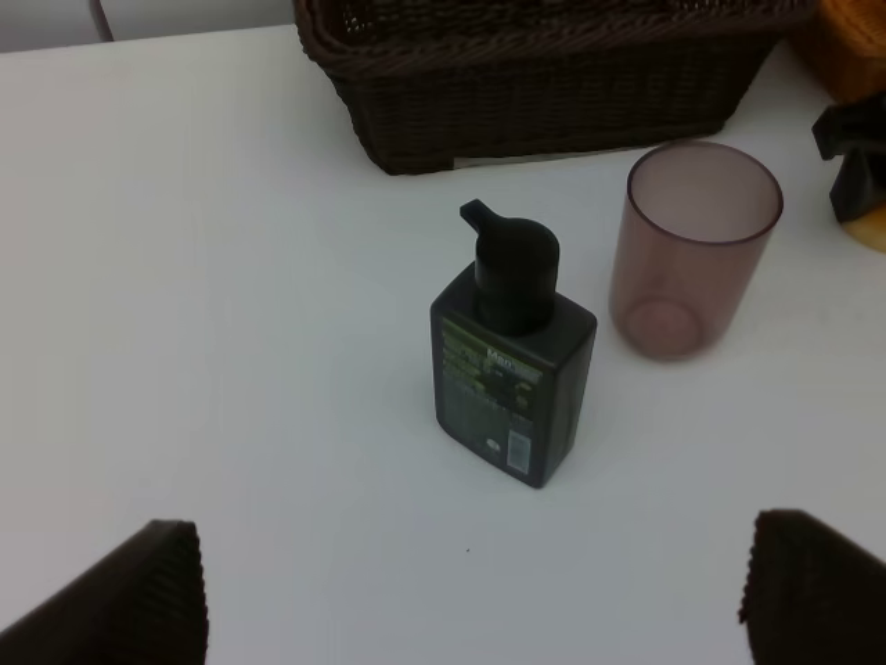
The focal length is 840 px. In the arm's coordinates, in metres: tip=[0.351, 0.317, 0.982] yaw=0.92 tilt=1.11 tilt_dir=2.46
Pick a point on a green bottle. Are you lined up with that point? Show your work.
Green bottle: at (512, 367)
Spot straight below the gripper: below the picture
Error right in the picture ≈ 0.031 m
Error up in the picture ≈ 0.148 m
Picture right, in the arm's axes = (cos(yaw), sin(yaw)) = (cos(0.92), sin(0.92)) = (0.606, 0.796)
Picture up, in the arm's axes = (-sin(yaw), cos(yaw)) = (-0.796, 0.606)
Move = error right * picture right + error up * picture up = 0.031 * (0.606, 0.796) + 0.148 * (-0.796, 0.606) = (-0.099, 0.114) m
New position = tip + move = (0.351, 0.317) + (-0.099, 0.114) = (0.252, 0.431) m
Length of the move = sqrt((-0.099)^2 + 0.114^2) = 0.151 m
Lined up (within 0.02 m)? 0.151 >= 0.02, so no
